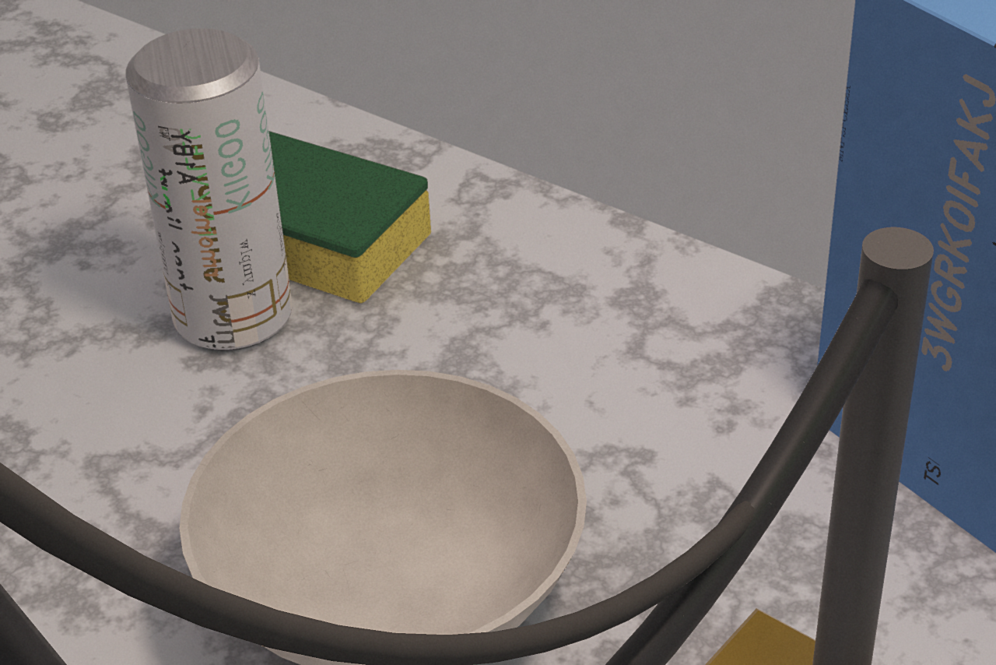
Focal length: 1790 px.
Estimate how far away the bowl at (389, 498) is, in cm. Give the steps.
Real size ≈ 14.4 cm
Endpoints: (195, 471), (583, 525)
Size in pixels = sqrt((583 - 195)^2 + (525 - 471)^2) = 392 px
Depth = focal length * real size / size in pixels = 1790 * 14.4 / 392 = 65.8 cm
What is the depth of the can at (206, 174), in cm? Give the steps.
Real size ≈ 13.9 cm
Endpoints: (186, 30), (232, 350)
Size in pixels = sqrt((232 - 186)^2 + (350 - 30)^2) = 323 px
Depth = focal length * real size / size in pixels = 1790 * 13.9 / 323 = 77.0 cm
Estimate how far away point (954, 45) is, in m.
0.584
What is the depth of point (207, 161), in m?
0.715
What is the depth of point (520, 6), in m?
2.286
